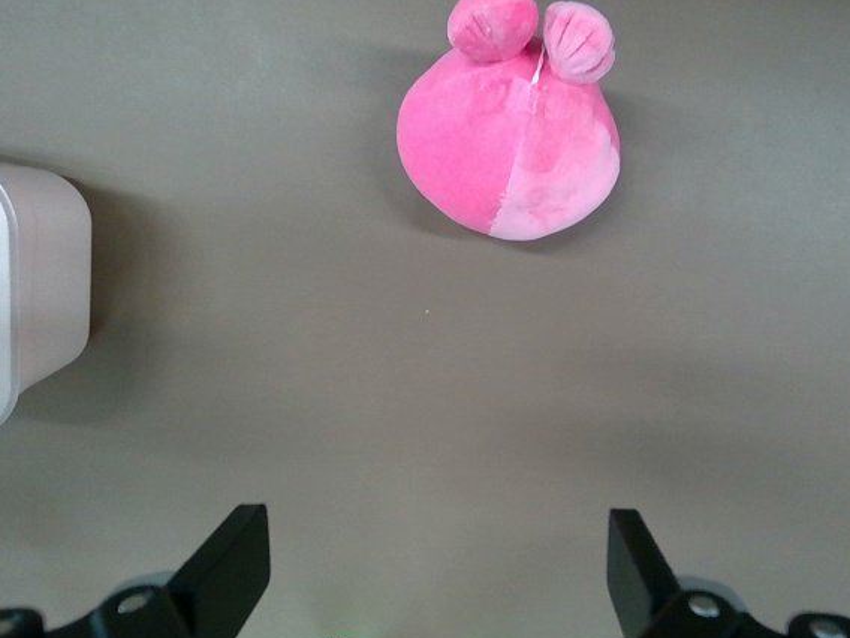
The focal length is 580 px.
> How far would my fingertips travel in a straight line to get to the toy?
[A] 823 mm
[B] 314 mm
[C] 508 mm
[D] 1333 mm
B
